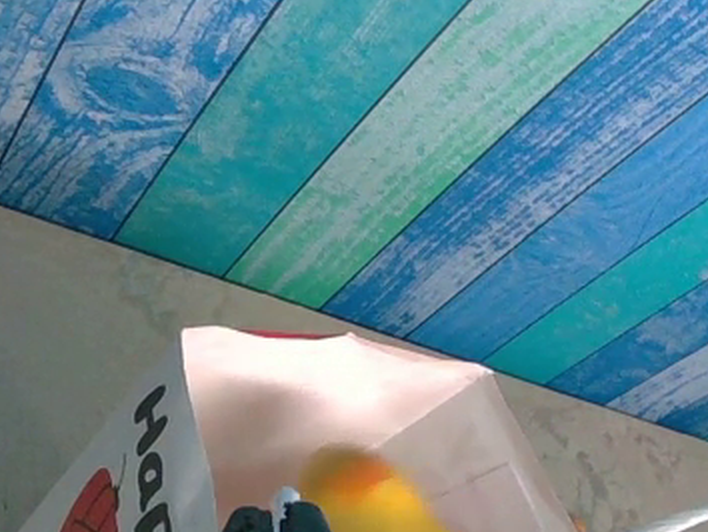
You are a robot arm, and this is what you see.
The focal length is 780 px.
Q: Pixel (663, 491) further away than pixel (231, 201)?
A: Yes.
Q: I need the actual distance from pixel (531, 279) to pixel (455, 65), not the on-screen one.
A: 245 millimeters.
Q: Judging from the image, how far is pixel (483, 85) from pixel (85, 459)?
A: 369 millimeters.
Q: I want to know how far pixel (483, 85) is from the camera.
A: 512 millimeters.
